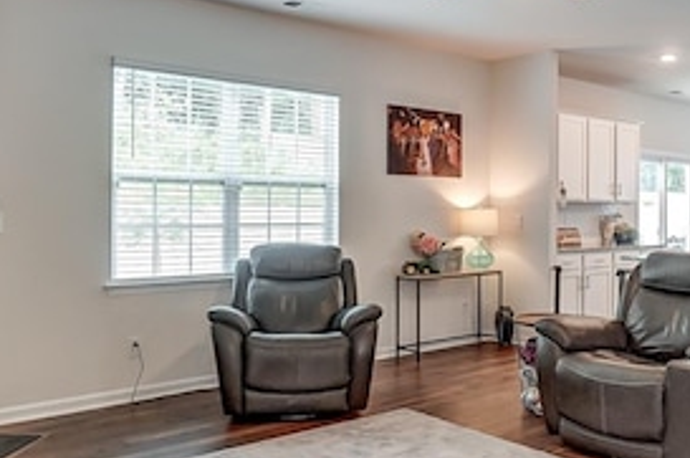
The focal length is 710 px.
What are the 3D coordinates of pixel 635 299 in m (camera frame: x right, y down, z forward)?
(1.78, 0.43, 4.12)

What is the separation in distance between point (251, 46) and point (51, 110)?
4.72 feet

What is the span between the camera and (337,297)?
15.9 feet

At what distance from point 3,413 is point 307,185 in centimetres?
251

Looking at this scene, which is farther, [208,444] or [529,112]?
[529,112]

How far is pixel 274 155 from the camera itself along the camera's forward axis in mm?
5385

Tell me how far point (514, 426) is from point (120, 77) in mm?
3323

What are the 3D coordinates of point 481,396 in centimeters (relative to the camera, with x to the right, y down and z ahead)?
(95, 113, 474)

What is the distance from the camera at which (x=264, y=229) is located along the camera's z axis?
17.6 ft

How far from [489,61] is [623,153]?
1885 mm

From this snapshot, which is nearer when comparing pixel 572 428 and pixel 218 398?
pixel 572 428

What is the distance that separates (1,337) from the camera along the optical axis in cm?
438

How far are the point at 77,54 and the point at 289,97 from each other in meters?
1.51

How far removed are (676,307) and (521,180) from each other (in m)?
2.70

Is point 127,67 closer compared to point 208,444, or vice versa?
point 208,444

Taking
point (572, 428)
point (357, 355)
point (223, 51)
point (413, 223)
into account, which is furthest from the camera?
point (413, 223)

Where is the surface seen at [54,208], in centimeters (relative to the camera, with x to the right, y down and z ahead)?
(-175, -13, 455)

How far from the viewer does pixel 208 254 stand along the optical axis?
5156mm

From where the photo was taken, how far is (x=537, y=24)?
5.28 metres

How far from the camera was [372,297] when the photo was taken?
594 cm

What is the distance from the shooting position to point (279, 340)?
426cm

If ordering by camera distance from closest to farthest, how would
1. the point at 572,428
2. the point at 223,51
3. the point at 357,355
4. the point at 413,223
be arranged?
the point at 572,428 → the point at 357,355 → the point at 223,51 → the point at 413,223

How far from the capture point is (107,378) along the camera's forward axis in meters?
4.72
